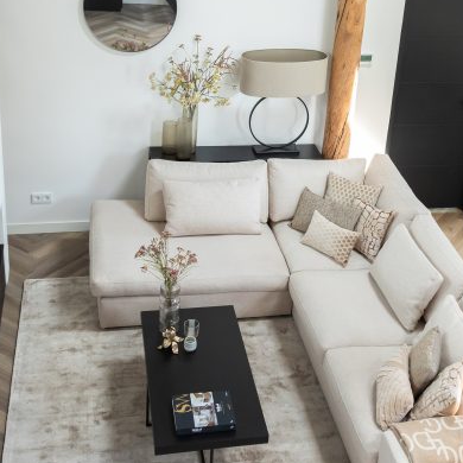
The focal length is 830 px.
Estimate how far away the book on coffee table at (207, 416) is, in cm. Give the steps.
Edges: (172, 412), (234, 412)
Actual span ≈ 29.6 cm
Span in pixels = 234 - 172 = 62 px
Depth = focal length * actual span / span in pixels = 830 * 29.6 / 62 = 396.3 cm
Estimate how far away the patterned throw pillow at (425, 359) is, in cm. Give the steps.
Edges: (425, 328), (422, 392)
Actual span ≈ 32.5 cm
Span in pixels = sqrt((425 - 422)^2 + (392 - 328)^2) = 64 px
Depth = focal length * actual span / span in pixels = 830 * 32.5 / 64 = 421.5 cm
